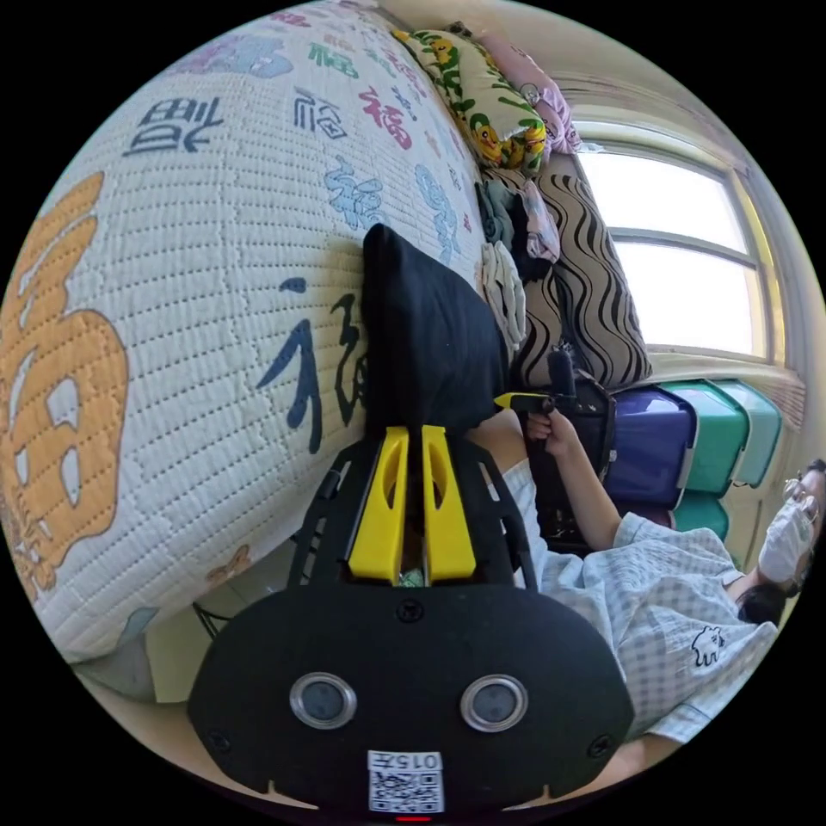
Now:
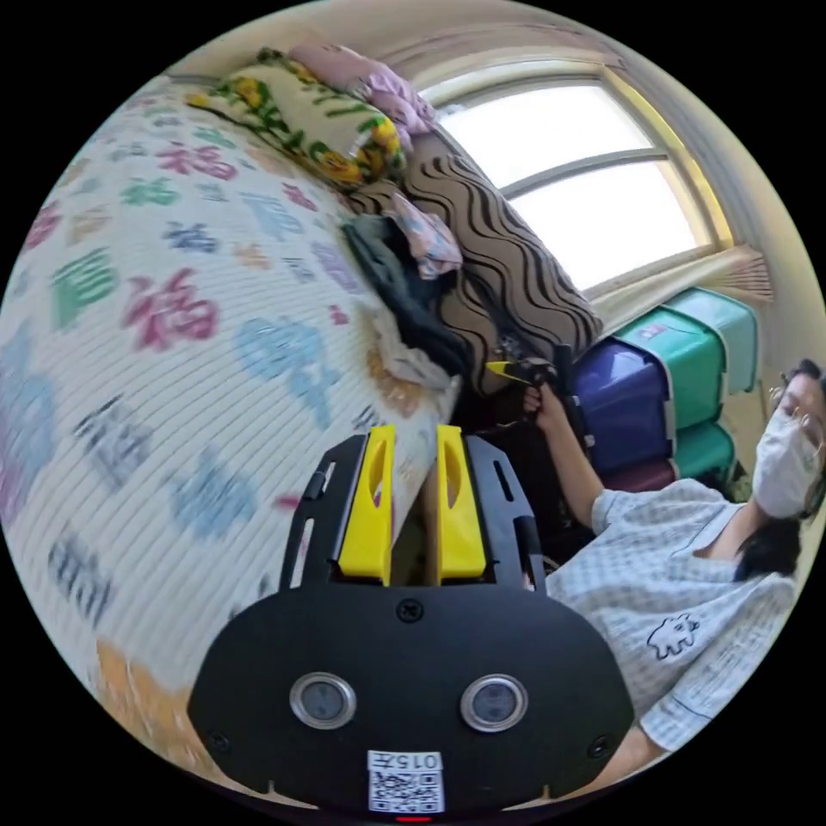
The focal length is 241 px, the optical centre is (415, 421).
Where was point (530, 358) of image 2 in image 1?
[580, 369]
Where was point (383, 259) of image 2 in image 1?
[502, 219]
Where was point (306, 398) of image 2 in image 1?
[442, 239]
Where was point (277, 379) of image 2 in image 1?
[431, 209]
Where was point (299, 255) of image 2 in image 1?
[454, 171]
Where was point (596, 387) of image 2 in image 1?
[632, 412]
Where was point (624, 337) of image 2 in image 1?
[666, 388]
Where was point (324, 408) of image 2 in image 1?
[449, 256]
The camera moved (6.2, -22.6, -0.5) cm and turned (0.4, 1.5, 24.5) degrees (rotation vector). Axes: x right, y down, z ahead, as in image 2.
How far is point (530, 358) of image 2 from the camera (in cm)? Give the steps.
In image 1: (580, 369)
Lens distortion: too large to triangulate
Depth ≈ 93.0 cm
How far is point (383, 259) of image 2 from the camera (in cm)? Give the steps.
In image 1: (502, 219)
Lens distortion: too large to triangulate
Depth ≈ 58.2 cm
